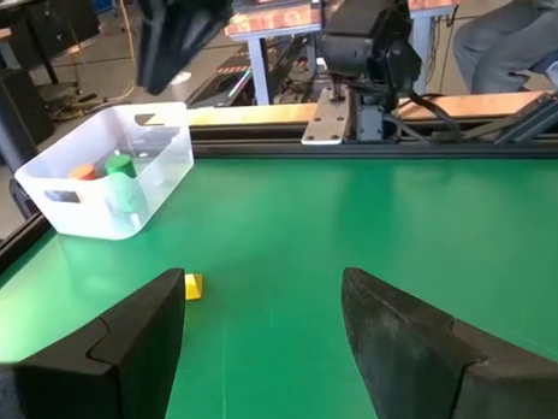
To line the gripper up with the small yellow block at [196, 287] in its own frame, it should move 0.04 m left and 0.11 m down.
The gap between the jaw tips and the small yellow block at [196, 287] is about 0.22 m.
